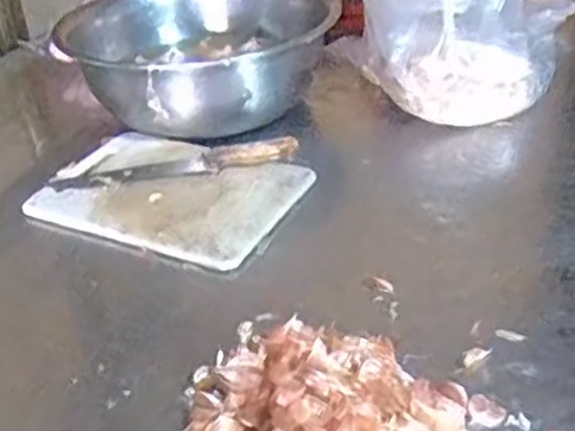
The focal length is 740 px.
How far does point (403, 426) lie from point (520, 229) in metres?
0.353

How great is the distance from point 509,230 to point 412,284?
0.536 feet

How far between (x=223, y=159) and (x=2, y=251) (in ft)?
1.027

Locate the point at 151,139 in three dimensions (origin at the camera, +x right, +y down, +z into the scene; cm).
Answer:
(-20.9, -11.7, 114.0)

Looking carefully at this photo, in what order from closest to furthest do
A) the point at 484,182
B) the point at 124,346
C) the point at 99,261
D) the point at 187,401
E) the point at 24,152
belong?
the point at 187,401 < the point at 124,346 < the point at 99,261 < the point at 484,182 < the point at 24,152

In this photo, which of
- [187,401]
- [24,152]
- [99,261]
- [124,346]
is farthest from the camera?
[24,152]

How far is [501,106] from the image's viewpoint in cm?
110.3

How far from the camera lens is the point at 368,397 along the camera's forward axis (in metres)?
0.648

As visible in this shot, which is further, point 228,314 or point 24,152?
point 24,152

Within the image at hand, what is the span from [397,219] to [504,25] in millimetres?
410

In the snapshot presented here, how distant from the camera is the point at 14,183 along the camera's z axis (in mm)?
1167

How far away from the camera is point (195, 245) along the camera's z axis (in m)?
0.898

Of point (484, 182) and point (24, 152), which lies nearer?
point (484, 182)

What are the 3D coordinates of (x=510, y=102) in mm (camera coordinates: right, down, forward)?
(334, -169, 1103)

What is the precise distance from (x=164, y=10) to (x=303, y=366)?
80.5 centimetres

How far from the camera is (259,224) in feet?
3.006

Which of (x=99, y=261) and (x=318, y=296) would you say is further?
(x=99, y=261)

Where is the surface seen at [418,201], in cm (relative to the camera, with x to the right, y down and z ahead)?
(17.3, -1.9, 96.8)

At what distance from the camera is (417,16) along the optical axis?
1113 mm

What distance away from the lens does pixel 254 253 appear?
88.8 centimetres

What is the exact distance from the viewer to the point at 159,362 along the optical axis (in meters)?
0.754

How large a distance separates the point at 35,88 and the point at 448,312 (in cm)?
100.0

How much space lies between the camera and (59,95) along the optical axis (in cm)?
145.4
